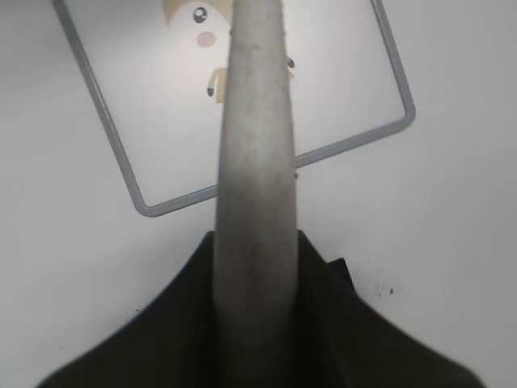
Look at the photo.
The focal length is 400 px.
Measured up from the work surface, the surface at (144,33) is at 0 cm.
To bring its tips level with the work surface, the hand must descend 19 cm.
